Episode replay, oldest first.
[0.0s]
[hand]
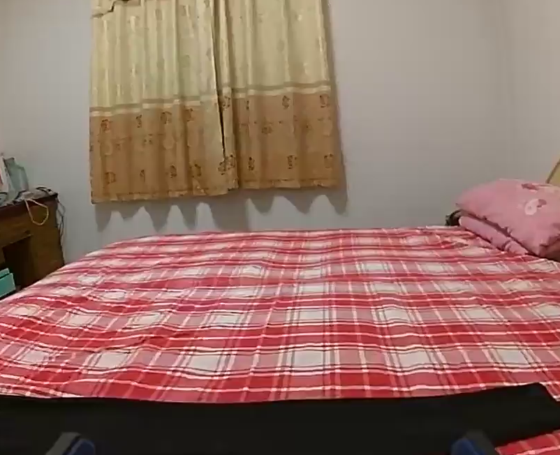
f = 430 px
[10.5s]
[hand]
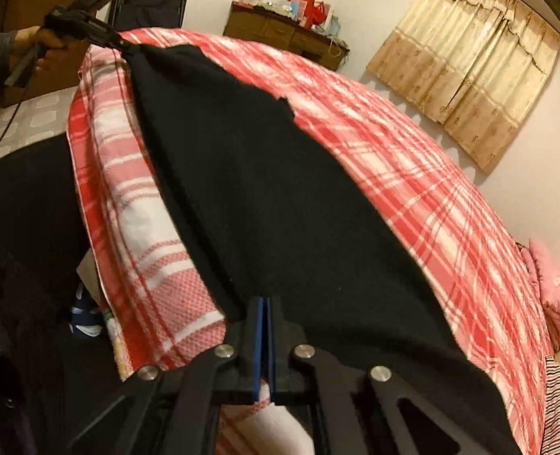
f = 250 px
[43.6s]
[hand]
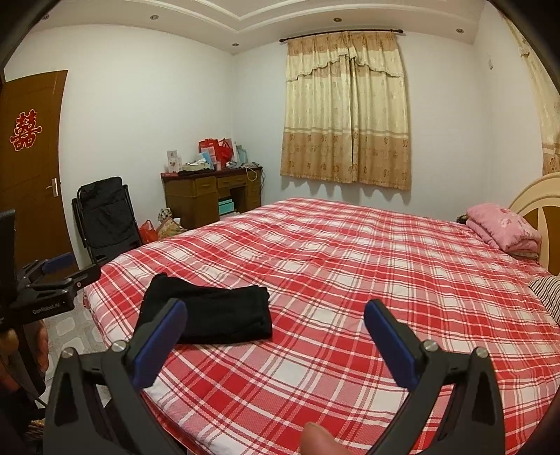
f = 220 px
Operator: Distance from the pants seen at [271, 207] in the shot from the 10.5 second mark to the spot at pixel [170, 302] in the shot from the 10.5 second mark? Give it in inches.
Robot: ~3.8 inches
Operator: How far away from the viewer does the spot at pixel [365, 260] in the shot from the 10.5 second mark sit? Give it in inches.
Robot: ~7.0 inches
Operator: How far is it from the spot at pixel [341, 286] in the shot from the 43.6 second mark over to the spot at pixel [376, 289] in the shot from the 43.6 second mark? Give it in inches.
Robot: ~3.9 inches
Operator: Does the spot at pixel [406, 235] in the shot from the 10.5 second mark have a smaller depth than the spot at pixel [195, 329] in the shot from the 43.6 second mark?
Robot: yes
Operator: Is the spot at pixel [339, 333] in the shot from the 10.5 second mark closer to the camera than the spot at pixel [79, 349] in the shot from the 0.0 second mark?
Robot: yes
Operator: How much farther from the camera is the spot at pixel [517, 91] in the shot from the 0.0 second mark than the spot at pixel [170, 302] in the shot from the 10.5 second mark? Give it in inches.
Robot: 74.7 inches
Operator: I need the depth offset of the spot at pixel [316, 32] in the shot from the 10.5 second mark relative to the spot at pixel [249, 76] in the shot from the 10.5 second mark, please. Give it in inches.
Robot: ~54.2 inches
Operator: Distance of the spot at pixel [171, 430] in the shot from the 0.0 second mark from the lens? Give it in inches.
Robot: ~17.6 inches
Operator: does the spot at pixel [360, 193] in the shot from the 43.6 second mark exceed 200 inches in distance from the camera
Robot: no
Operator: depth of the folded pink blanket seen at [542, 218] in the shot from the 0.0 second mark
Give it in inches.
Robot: ~44.6 inches
